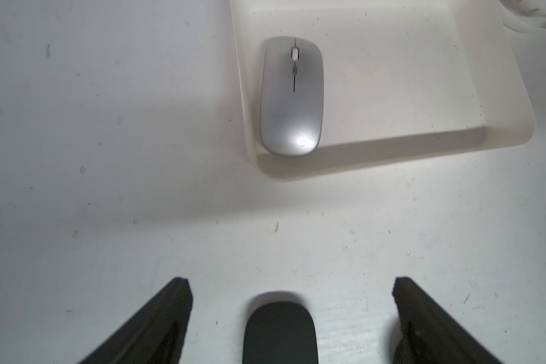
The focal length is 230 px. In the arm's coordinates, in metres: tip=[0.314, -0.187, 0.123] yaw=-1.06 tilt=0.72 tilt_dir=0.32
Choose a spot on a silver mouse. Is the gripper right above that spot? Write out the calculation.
Silver mouse: at (292, 86)
Where the gripper would land: (273, 248)
Error right in the picture ≈ 0.014 m
Error up in the picture ≈ 0.131 m
Picture right, in the arm's axes = (cos(yaw), sin(yaw)) = (cos(-1.06), sin(-1.06)) = (0.489, -0.872)
Picture up, in the arm's axes = (-sin(yaw), cos(yaw)) = (0.872, 0.489)
Move = error right × picture right + error up × picture up = 0.014 × (0.489, -0.872) + 0.131 × (0.872, 0.489) = (0.121, 0.052) m
Target = tip + move = (0.314, -0.187) + (0.121, 0.052) = (0.435, -0.135) m
Length of the move = √(0.121² + 0.052²) = 0.132 m
Lined up (within 0.02 m)? 0.132 ≥ 0.02, so no
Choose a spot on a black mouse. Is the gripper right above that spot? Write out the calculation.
Black mouse: at (280, 335)
Where the gripper would land: (273, 248)
Error right in the picture ≈ 0.007 m
Error up in the picture ≈ -0.060 m
Picture right, in the arm's axes = (cos(yaw), sin(yaw)) = (cos(-1.06), sin(-1.06)) = (0.489, -0.872)
Picture up, in the arm's axes = (-sin(yaw), cos(yaw)) = (0.872, 0.489)
Move = error right × picture right + error up × picture up = 0.007 × (0.489, -0.872) + (-0.060) × (0.872, 0.489) = (-0.049, -0.035) m
Target = tip + move = (0.314, -0.187) + (-0.049, -0.035) = (0.265, -0.222) m
Length of the move = √((-0.049)² + (-0.035)²) = 0.060 m
Lined up (within 0.02 m)? 0.060 ≥ 0.02, so no
